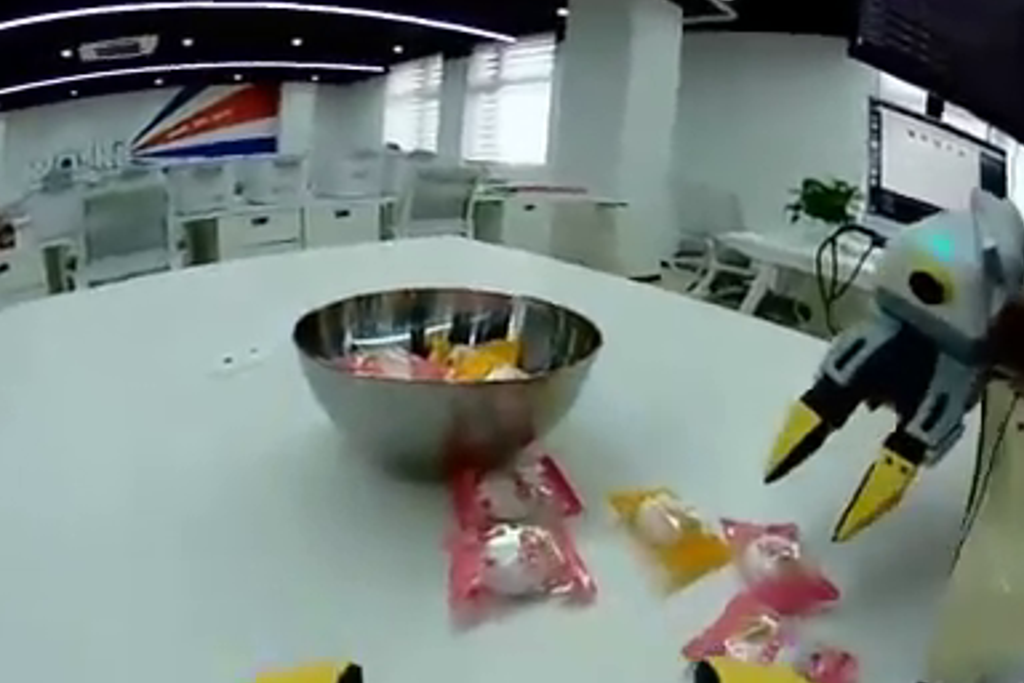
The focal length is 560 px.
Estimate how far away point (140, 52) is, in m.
4.199
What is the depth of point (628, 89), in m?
3.785
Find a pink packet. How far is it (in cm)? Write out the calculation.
Pixel: (502, 564)
Edges: (509, 523), (524, 604)
Apparent size = √((524 − 509)² + (604 − 523)²) = 82 px
True size ≈ 4.1 cm
Depth = focal length × true size / apparent size = 560 × 4.1 / 82 = 28.0 cm
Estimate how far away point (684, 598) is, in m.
0.268
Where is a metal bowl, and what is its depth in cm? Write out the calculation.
Pixel: (420, 428)
Edges: (310, 382), (582, 382)
Apparent size = 582 − 310 = 272 px
True size ≈ 15.3 cm
Depth = focal length × true size / apparent size = 560 × 15.3 / 272 = 31.5 cm
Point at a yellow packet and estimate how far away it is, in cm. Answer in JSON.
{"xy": [668, 529], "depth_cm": 29.6}
